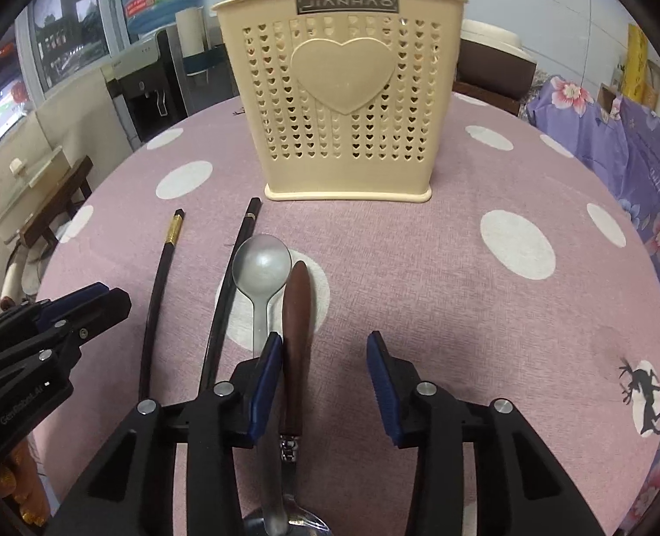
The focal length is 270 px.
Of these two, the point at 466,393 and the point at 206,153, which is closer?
the point at 466,393

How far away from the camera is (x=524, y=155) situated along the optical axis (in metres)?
0.249

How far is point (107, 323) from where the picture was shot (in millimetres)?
99

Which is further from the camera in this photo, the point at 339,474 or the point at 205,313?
the point at 205,313

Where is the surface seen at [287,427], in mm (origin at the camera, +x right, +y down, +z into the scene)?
(-18, 68, 98)

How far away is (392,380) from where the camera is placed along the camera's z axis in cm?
8.1

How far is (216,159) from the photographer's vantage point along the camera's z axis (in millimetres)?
257

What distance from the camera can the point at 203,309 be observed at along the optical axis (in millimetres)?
145

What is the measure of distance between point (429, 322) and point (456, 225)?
83 millimetres

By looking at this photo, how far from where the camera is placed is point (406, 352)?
4.88 inches

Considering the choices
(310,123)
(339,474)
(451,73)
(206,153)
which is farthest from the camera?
(206,153)

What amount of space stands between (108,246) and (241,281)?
16.8 cm

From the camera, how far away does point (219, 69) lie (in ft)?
2.243

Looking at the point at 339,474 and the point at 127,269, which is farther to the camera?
the point at 127,269

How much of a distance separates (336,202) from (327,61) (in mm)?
104

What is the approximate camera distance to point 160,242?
0.606 feet

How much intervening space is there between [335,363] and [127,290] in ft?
0.524

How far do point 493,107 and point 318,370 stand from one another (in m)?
0.539

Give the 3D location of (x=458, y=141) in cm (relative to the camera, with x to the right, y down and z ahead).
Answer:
(15.1, -14.8, 26.0)

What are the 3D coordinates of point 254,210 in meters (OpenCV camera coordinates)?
(-0.056, -0.043, 0.190)

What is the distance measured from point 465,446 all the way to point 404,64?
7.84 inches

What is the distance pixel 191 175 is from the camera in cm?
24.3

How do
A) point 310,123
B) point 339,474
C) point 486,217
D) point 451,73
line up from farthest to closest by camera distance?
1. point 486,217
2. point 310,123
3. point 451,73
4. point 339,474
